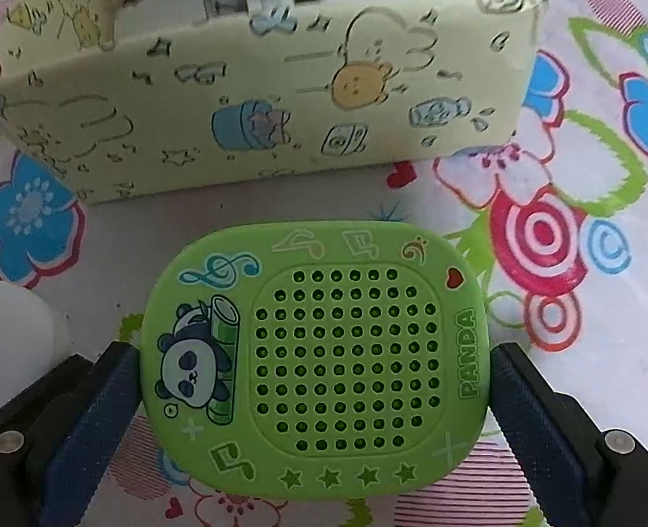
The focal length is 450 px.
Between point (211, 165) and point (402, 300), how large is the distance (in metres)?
0.10

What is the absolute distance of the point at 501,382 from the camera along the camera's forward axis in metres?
0.10

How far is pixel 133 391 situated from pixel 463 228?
0.15 meters

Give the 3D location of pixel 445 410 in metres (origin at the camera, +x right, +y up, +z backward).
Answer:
(0.031, -0.038, -0.106)

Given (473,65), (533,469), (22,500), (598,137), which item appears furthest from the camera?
(598,137)

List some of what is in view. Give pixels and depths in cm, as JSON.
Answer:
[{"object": "pale yellow cartoon-print box", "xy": [260, 105], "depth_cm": 14.1}, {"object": "green panda speaker", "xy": [318, 361], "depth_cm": 10.9}]

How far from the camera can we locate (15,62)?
0.12 meters

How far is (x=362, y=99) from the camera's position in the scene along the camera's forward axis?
144mm

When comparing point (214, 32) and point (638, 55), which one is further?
point (638, 55)

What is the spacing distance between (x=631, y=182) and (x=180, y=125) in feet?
0.72

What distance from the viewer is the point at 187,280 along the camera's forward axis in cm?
11.3

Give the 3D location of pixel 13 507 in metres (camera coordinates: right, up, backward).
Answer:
(-0.050, -0.042, -0.052)

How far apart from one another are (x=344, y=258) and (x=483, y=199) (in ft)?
0.36

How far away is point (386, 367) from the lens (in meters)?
0.11

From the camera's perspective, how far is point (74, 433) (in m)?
0.07

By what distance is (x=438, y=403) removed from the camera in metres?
0.11

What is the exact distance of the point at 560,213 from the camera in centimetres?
19.1

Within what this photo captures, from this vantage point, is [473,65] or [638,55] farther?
[638,55]
